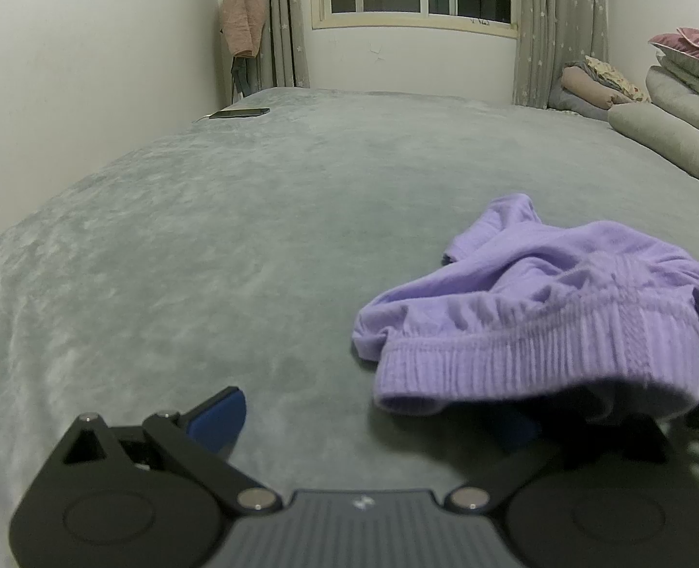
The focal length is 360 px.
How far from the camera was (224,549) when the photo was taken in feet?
0.140

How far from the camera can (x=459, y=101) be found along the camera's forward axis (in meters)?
1.116

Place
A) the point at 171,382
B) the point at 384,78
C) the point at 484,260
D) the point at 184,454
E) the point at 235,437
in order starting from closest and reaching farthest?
the point at 184,454 < the point at 235,437 < the point at 171,382 < the point at 484,260 < the point at 384,78

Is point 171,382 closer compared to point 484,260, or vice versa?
point 171,382

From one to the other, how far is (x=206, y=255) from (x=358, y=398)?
0.161 metres

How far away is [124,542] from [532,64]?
2.671 meters

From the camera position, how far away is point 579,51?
1.749 meters

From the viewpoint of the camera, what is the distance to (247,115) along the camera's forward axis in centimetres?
85.3

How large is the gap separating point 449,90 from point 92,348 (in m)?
2.597

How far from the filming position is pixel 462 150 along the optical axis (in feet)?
1.577

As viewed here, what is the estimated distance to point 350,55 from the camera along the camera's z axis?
212.6 centimetres

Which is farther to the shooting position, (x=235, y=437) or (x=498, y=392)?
(x=235, y=437)

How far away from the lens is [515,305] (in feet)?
0.362

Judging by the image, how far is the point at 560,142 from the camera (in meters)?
0.616

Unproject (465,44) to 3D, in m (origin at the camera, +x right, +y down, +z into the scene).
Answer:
(0.769, -1.662, 1.985)

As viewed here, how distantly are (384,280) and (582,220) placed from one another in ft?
0.741

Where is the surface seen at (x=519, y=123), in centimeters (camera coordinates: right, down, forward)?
(42.0, -41.0, 76.8)

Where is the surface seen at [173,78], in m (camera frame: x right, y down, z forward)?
(-0.987, -1.157, 1.598)

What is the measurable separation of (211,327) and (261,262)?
6.5cm

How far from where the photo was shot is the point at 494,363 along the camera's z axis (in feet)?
0.335

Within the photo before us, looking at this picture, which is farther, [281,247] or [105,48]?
[105,48]

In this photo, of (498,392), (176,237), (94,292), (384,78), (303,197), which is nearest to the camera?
(498,392)

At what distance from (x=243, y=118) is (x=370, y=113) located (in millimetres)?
320
